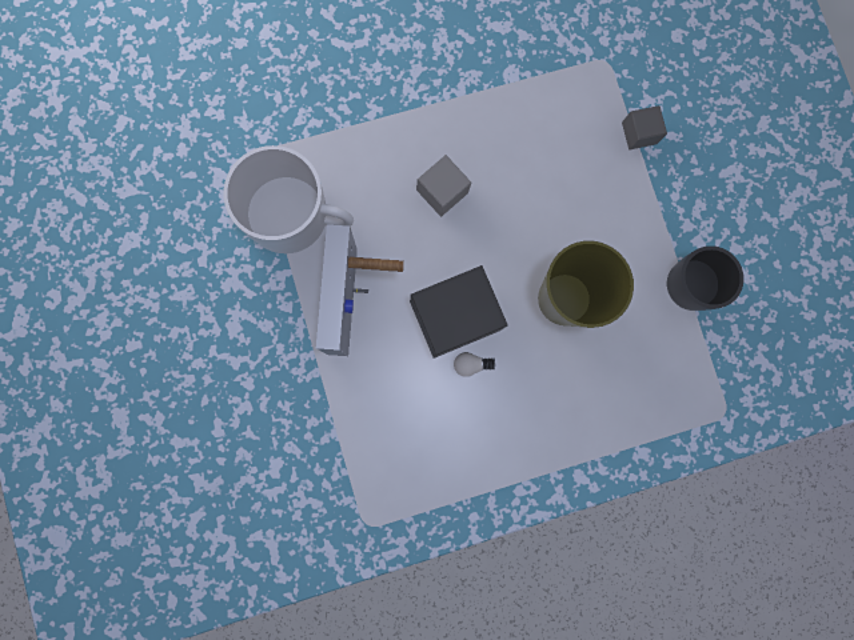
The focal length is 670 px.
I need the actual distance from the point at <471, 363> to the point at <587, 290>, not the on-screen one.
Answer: 15.4 centimetres
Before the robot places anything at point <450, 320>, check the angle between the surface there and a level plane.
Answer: 0°
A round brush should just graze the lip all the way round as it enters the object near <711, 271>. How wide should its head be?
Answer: 5.8 centimetres
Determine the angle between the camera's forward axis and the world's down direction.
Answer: 7°
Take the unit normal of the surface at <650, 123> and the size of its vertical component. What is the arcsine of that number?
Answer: 90°
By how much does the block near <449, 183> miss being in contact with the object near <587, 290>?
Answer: 12.2 centimetres
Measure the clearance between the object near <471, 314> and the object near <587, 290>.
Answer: 4.3 centimetres
